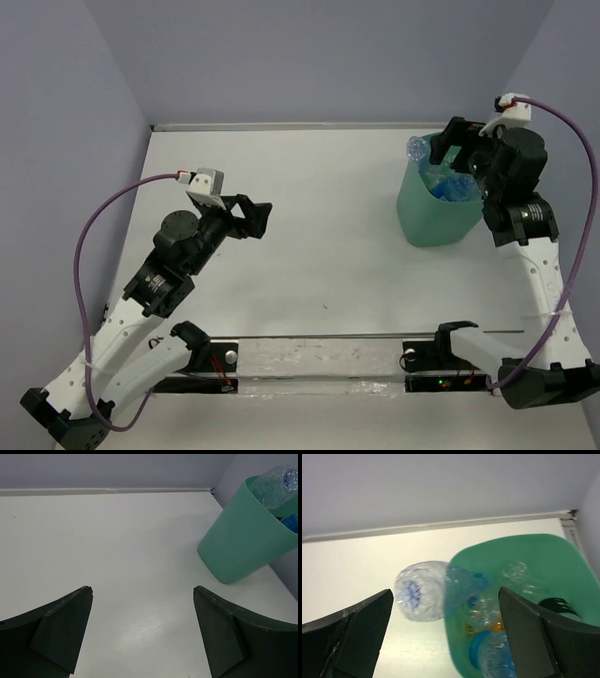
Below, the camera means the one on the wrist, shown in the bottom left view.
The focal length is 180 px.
depth of the bin near [242, 542]	474 millimetres
the bin near [242, 542] lateral displacement	right by 248 millimetres
